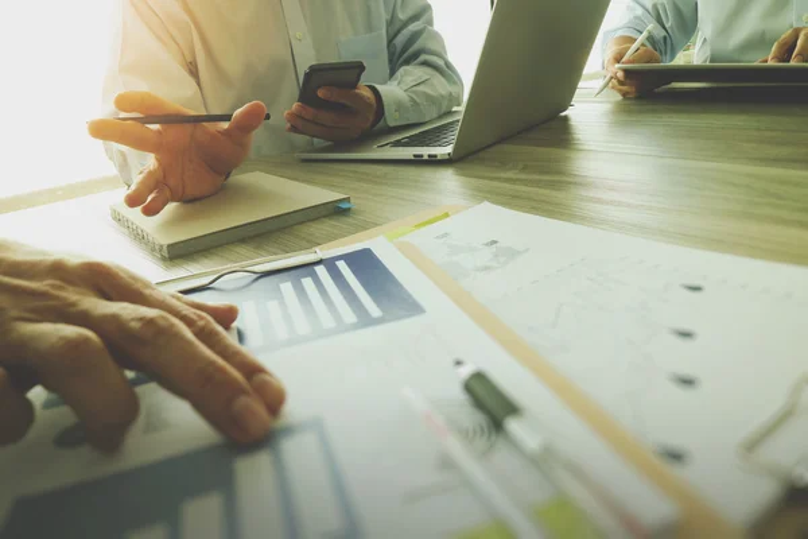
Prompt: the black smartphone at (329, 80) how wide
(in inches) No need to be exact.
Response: approximately 2 in

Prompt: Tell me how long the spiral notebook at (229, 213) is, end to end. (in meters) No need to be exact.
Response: approximately 0.17 m

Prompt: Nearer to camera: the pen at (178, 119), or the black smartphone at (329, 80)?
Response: the pen

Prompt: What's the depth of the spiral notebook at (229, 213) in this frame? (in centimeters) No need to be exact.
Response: approximately 45 cm

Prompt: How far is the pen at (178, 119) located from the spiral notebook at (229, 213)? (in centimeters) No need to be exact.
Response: approximately 11 cm

